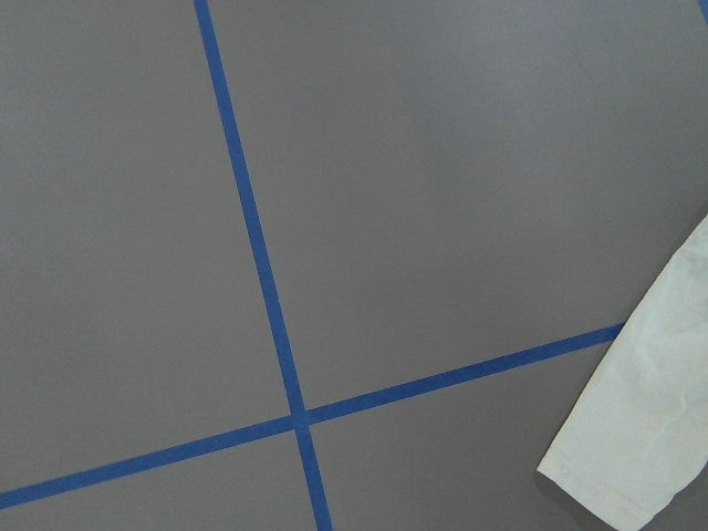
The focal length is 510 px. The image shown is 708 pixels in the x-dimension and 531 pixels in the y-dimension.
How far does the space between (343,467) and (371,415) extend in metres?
0.039

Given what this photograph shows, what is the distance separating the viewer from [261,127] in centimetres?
38.0

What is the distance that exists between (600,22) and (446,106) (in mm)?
149

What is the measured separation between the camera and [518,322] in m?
0.369

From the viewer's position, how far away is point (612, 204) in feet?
1.272

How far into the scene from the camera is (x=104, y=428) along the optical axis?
34.0 centimetres

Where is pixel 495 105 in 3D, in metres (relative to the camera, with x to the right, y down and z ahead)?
(0.108, -0.125, 0.395)

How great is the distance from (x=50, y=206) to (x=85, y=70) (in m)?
0.105

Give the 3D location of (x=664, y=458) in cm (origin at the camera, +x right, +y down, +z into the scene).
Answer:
(21.2, 13.0, 35.1)

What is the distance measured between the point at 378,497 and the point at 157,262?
22.1 centimetres

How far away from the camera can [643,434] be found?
35.5 cm

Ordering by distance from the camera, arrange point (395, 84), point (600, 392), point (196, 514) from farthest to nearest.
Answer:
point (395, 84) → point (600, 392) → point (196, 514)

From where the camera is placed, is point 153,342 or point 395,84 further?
point 395,84

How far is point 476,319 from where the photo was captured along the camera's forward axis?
1.206 feet

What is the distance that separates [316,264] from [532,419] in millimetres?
186

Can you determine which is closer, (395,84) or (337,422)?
(337,422)

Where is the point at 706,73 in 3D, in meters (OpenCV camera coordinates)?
(0.283, -0.157, 0.411)

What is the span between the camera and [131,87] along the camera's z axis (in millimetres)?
378

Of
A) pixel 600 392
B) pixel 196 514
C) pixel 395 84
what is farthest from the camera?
pixel 395 84

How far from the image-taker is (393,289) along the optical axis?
367 mm

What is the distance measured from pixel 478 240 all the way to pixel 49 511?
34.2 cm

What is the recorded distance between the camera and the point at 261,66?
0.387 metres
